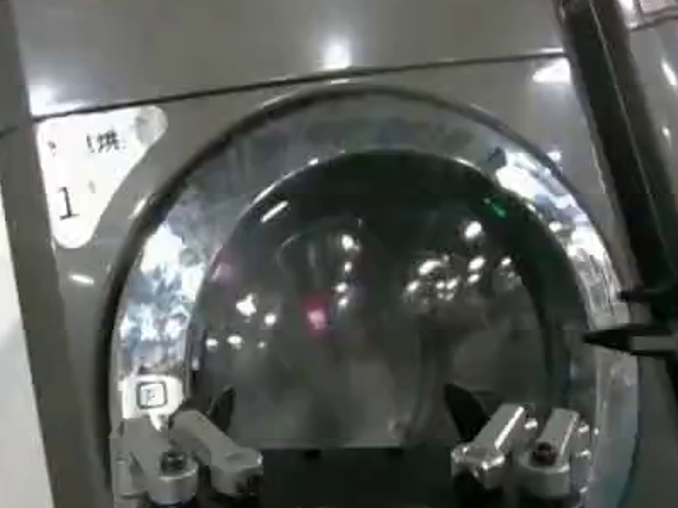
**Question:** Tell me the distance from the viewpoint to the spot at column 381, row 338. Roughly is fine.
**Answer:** I'd estimate 58 centimeters.

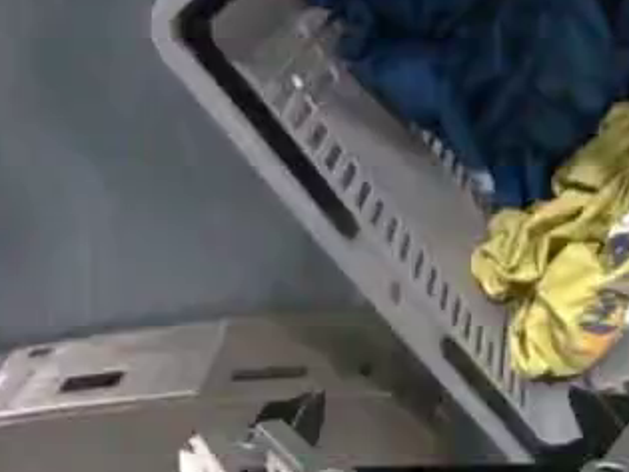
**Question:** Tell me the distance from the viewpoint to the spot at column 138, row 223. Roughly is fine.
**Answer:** I'd estimate 50 centimeters.

